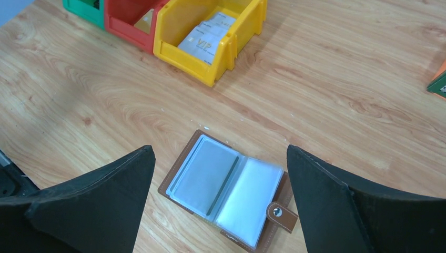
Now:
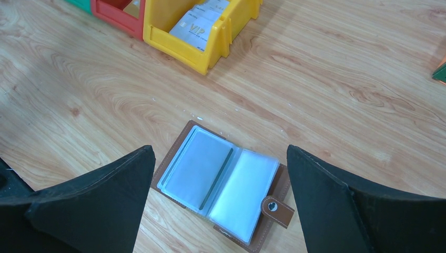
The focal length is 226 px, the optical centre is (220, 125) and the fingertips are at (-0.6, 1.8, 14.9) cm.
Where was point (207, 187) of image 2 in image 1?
[214, 194]
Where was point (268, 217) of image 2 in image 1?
[273, 223]
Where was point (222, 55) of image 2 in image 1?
[227, 68]
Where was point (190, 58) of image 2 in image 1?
[197, 70]
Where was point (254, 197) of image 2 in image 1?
[260, 203]
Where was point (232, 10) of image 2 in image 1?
[238, 27]
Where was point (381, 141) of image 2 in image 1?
[379, 150]
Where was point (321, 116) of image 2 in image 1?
[322, 126]
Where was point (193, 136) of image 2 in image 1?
[201, 144]
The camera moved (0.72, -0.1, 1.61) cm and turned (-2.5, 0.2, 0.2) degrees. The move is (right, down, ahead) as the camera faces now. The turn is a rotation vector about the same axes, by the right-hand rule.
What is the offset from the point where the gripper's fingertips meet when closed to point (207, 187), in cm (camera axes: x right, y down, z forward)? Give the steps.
Match in image 1: (214, 194)
Lens distortion: small
With the camera's turn undone = (214, 194) rotated by (2.5, -0.2, -0.2) degrees = (214, 183)
Parallax in x = 214 - 207 = 7 px, too small to triangulate
Depth by eye: about 27.6 cm
Right of the camera = (x - centre x) * depth / focal length = (207 - 220) * 27.6 / 226 = -1.6 cm
Down from the camera = (y - centre y) * depth / focal length = (187 - 125) * 27.6 / 226 = 7.6 cm
From the fingertips = (right, down, depth) - fingertips = (-1.6, 7.6, 27.6) - (-0.6, 1.8, 14.9) = (-1.0, 5.8, 12.7) cm
If I closed now, would that point be between the fingertips? no
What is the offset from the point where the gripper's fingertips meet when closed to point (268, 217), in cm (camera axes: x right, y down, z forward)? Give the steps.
Match in image 1: (273, 223)
Lens distortion: small
With the camera's turn undone = (273, 223) rotated by (2.5, -0.2, -0.2) degrees = (272, 211)
Parallax in y = 211 - 217 = -6 px, too small to triangulate
Depth by eye: about 24.0 cm
Right of the camera = (x - centre x) * depth / focal length = (268 - 220) * 24.0 / 226 = 5.1 cm
Down from the camera = (y - centre y) * depth / focal length = (217 - 125) * 24.0 / 226 = 9.8 cm
From the fingertips = (right, down, depth) - fingertips = (5.1, 9.8, 24.0) - (-0.6, 1.8, 14.9) = (5.7, 8.0, 9.1) cm
If I closed now, would that point be between the fingertips? no
